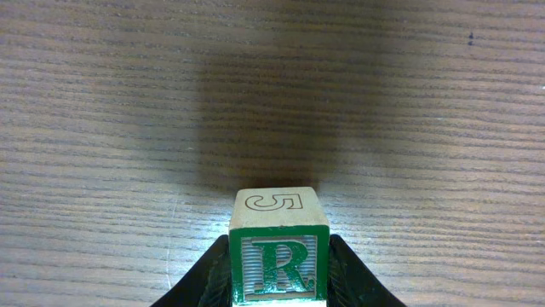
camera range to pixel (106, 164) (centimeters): 11.2
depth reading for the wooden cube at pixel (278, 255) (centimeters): 8.3
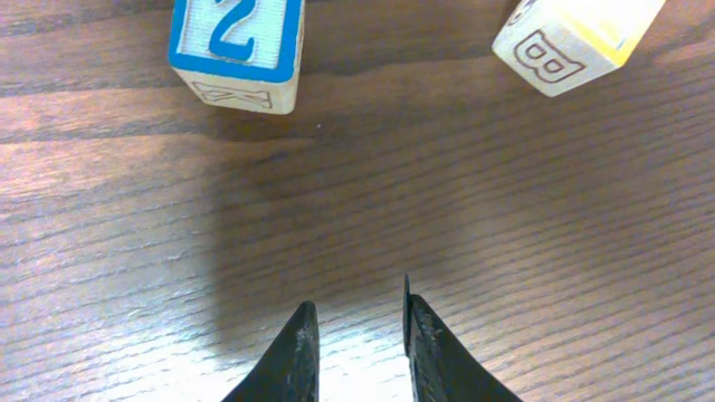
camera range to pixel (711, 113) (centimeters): 14.6
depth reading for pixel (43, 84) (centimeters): 10.8
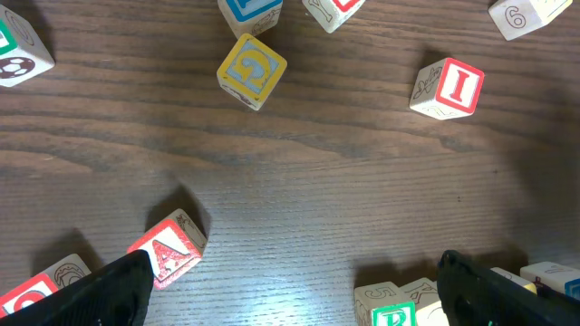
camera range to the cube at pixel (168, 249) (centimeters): 16.1
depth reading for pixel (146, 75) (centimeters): 18.5
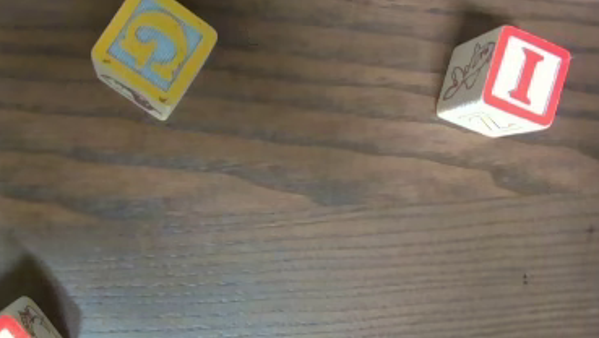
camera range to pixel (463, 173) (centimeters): 23.1
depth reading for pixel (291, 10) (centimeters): 21.2
